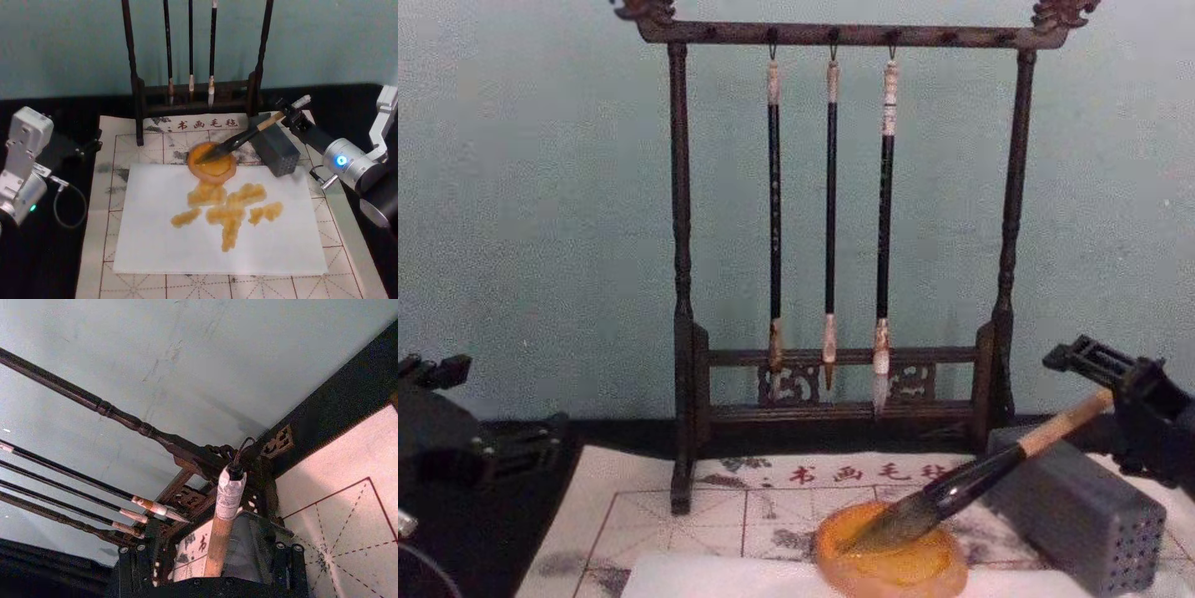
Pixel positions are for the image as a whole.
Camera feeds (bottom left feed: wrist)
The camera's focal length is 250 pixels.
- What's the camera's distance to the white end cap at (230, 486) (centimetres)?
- ~13.2cm
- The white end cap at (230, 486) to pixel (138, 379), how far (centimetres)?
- ~24.5cm
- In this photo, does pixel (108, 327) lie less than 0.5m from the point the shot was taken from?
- yes
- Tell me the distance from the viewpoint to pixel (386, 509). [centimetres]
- ~16.9cm
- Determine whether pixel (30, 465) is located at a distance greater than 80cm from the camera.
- no
